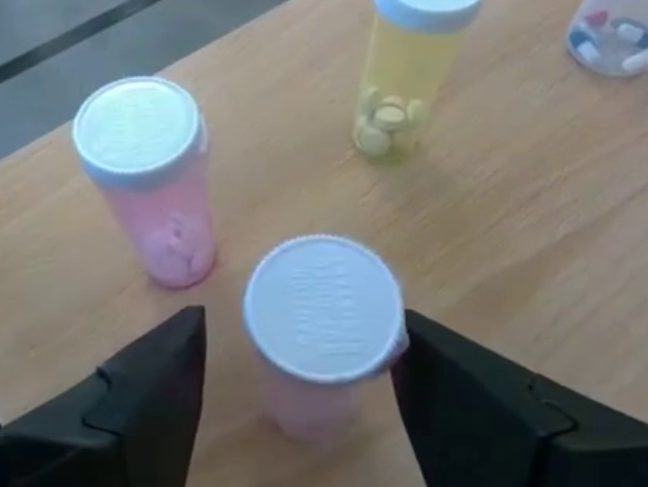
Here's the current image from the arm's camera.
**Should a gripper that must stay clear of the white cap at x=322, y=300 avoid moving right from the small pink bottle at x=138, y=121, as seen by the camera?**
yes

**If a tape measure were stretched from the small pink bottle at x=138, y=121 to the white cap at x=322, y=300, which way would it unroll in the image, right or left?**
right

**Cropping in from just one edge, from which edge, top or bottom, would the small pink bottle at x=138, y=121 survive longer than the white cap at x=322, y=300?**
bottom

